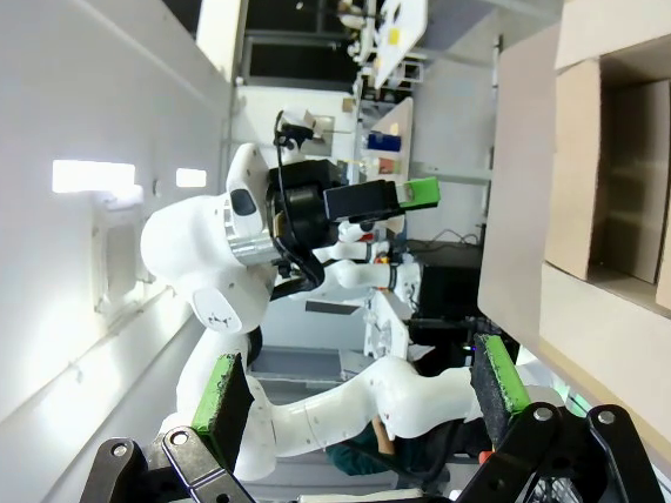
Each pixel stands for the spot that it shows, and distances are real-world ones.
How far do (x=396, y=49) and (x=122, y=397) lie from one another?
2.810 meters

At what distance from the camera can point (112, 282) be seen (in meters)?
2.558

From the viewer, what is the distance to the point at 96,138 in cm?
224.4

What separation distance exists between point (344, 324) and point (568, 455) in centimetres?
535.7

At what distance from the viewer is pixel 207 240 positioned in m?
0.459

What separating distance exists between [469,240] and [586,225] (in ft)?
8.852

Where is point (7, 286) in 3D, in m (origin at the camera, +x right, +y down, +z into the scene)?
(-1.476, 0.151, 1.529)

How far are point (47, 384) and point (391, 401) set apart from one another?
1960 mm

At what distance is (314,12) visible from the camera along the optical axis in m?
4.964

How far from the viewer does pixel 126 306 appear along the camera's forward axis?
110.21 inches

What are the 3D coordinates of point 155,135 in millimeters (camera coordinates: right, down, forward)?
(-1409, -908, 3085)

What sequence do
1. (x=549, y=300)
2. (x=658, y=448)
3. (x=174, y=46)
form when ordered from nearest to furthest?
(x=658, y=448) < (x=549, y=300) < (x=174, y=46)

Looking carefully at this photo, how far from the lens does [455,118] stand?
3.365 meters

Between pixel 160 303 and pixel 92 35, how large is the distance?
7.140 feet

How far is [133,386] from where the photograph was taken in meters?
2.861

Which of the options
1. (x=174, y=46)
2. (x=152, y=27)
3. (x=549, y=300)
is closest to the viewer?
(x=549, y=300)

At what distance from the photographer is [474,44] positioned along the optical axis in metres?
2.895

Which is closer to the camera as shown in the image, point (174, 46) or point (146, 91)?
point (146, 91)

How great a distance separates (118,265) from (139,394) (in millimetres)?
1054

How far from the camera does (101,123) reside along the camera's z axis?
2.281m

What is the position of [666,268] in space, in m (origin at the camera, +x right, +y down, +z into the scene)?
(0.285, 0.014, 0.292)

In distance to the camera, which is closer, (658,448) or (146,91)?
(658,448)

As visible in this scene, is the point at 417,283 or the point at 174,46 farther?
the point at 174,46
